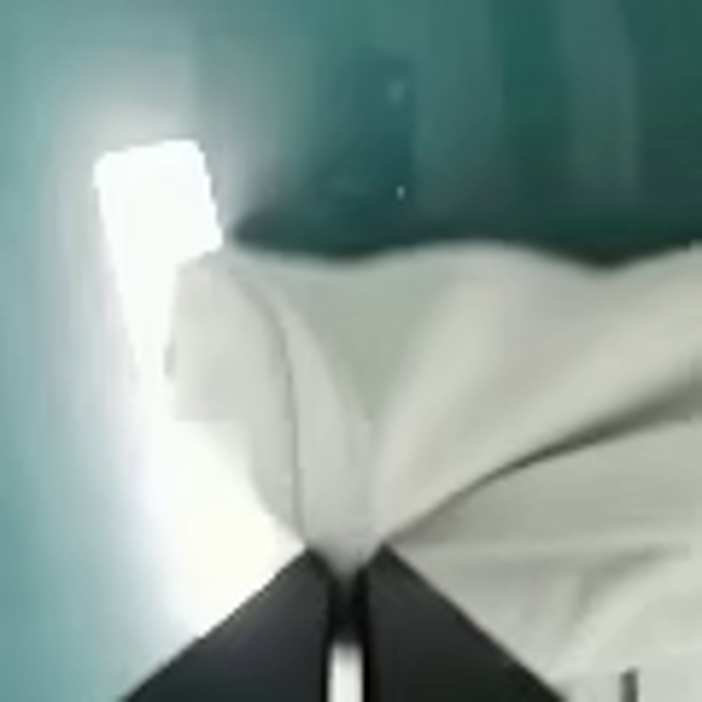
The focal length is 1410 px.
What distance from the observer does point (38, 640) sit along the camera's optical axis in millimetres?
298

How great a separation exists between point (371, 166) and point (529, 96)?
0.034m

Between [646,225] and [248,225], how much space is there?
0.262 feet

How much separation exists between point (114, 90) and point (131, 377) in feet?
0.190

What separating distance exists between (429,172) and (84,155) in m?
0.069

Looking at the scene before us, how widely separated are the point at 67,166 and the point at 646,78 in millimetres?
117

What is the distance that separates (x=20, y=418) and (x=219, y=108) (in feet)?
0.249

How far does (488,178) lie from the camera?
11.05 inches

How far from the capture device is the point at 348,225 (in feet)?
0.928

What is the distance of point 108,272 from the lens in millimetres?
286

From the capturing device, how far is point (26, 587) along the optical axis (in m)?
0.296

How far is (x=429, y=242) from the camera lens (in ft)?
0.928

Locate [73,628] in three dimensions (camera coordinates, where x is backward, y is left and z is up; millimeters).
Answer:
(-297, 59, -59)

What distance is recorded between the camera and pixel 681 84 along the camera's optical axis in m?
0.277

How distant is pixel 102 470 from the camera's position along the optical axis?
292 millimetres

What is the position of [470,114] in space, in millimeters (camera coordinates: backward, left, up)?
(-279, -24, 47)

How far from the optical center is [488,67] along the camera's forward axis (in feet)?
0.913

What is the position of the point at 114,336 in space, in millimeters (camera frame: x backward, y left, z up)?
(-288, 48, 3)
